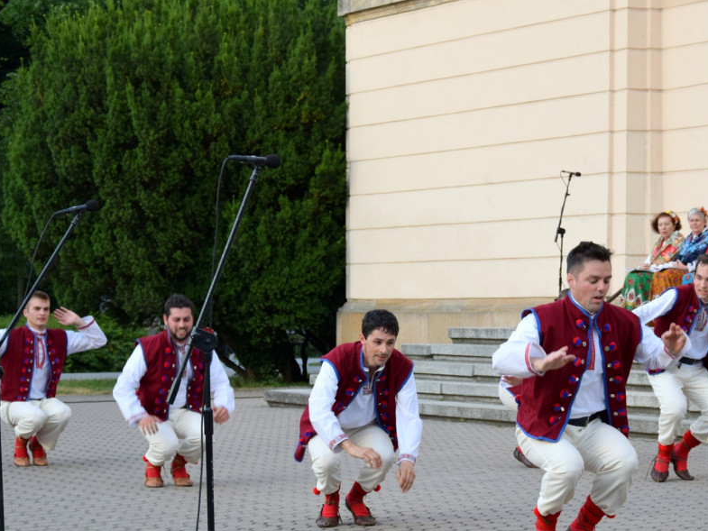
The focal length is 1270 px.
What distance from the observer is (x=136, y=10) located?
21628 mm

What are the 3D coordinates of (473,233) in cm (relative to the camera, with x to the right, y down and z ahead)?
(181, -49, 1925)

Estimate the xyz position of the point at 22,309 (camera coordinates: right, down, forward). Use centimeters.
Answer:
(-178, 24, 682)

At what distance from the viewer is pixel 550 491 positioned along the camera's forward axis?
21.3 feet

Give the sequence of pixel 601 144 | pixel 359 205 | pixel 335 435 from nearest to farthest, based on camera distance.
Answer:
pixel 335 435 → pixel 601 144 → pixel 359 205

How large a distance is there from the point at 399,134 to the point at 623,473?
14.2 meters

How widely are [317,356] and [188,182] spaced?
326 inches

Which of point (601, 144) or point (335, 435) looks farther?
point (601, 144)

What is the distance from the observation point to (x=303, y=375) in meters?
23.2

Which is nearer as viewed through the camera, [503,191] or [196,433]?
[196,433]

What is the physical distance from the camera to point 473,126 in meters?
19.2

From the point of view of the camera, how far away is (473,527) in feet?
26.0

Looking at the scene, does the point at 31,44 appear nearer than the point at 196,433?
No

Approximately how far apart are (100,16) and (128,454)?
10492mm

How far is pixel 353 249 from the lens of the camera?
68.9ft

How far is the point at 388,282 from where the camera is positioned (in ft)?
67.3

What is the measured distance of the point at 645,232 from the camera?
17.5m

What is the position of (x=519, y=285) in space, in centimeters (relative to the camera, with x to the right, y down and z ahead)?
(243, 29, 1860)

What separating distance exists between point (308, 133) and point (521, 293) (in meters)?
4.74

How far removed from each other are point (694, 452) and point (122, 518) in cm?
585

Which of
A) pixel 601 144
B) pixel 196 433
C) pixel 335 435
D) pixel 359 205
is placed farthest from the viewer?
pixel 359 205

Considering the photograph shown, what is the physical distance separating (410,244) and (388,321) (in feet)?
41.3

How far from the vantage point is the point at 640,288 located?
15.7 metres
